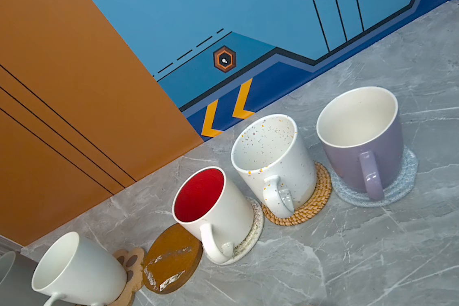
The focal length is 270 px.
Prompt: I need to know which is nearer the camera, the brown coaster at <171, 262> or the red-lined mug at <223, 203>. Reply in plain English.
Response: Pretty sure it's the red-lined mug.

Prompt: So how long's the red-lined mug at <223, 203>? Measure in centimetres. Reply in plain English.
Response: About 10.9 centimetres.

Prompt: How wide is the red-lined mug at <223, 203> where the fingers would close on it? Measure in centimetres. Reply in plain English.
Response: roughly 7.7 centimetres

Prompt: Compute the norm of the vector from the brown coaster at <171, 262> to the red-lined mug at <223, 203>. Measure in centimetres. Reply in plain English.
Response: I'd say 15.2 centimetres.

